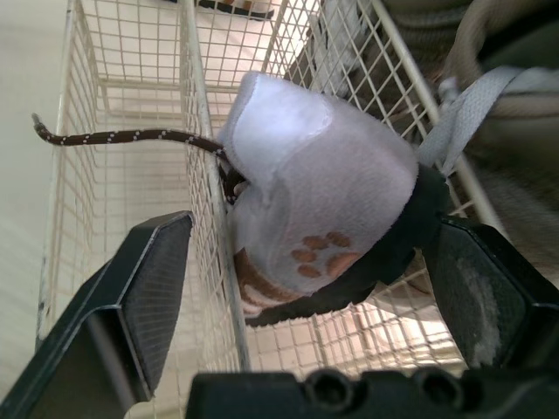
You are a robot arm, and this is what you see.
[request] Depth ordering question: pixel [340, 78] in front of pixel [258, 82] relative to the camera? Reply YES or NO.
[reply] NO
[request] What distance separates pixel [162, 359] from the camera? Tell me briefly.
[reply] The camera sees pixel [162, 359] at a depth of 7.4 cm.
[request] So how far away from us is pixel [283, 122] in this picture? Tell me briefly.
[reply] Pixel [283, 122] is at a depth of 7.9 cm.
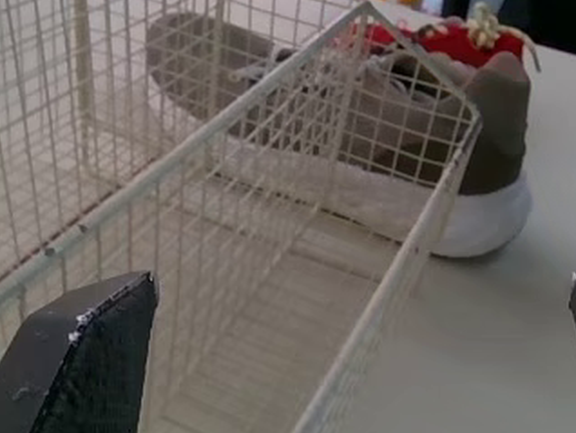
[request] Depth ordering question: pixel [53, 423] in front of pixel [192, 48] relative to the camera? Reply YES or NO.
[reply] YES
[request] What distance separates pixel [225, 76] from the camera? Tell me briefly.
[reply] The camera sees pixel [225, 76] at a depth of 38.8 cm.
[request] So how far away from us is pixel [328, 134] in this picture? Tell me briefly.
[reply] Pixel [328, 134] is at a depth of 38.2 cm.
